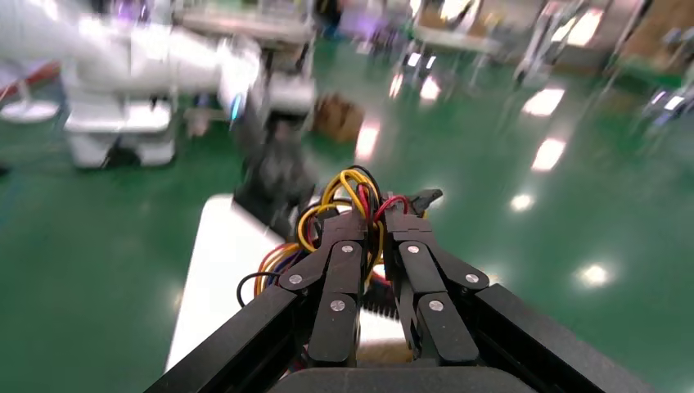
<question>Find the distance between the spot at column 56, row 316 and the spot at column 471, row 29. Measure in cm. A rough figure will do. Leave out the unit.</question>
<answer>649</answer>
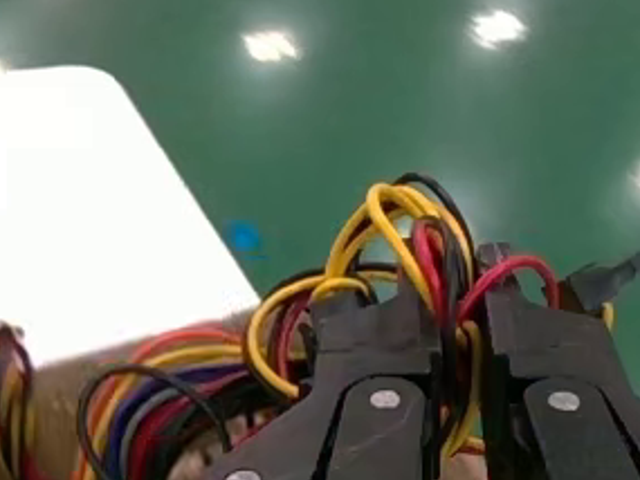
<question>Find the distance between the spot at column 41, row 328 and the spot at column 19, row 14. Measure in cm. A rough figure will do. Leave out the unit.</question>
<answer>202</answer>
